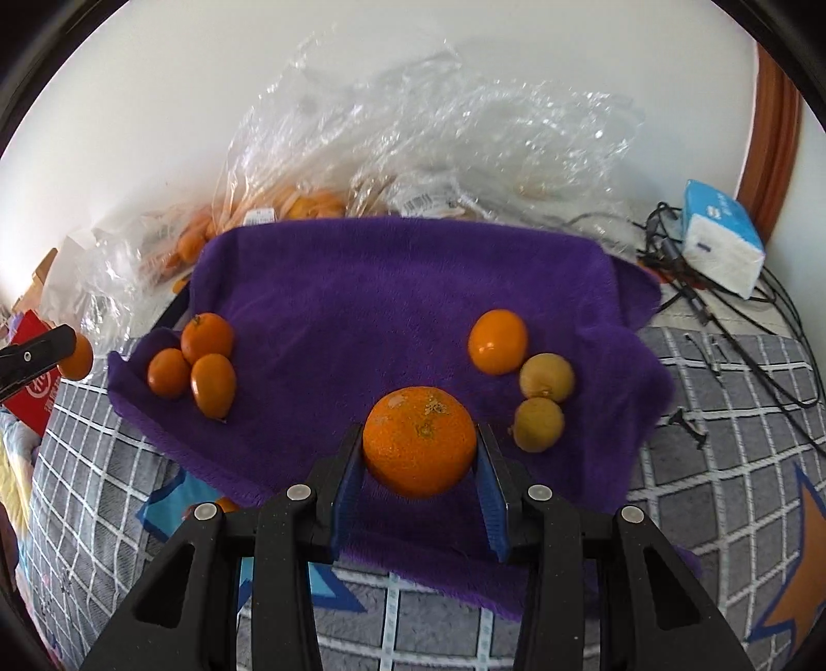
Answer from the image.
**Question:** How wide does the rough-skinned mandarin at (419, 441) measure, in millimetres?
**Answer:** 39 millimetres

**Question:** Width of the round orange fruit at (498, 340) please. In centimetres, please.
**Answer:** 3.1 centimetres

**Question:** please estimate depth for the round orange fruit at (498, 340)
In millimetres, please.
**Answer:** 156 millimetres

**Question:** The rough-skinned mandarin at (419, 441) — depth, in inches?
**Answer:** 3.9 inches

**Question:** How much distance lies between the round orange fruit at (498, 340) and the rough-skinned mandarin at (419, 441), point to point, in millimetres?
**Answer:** 78 millimetres

